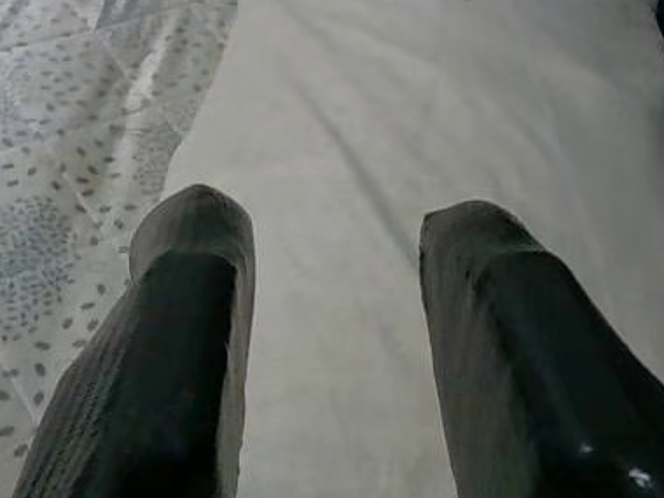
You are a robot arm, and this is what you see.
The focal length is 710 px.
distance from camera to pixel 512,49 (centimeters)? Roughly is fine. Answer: It's roughly 40 cm from the lens.
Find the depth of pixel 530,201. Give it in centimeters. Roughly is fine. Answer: That's 33 cm.
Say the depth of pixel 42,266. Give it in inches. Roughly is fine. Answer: 18 in.
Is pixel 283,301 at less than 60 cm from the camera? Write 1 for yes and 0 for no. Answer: 1
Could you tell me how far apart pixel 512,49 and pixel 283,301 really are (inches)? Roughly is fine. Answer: Roughly 8 in in a straight line.
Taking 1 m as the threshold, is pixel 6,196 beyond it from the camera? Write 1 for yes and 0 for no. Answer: 0
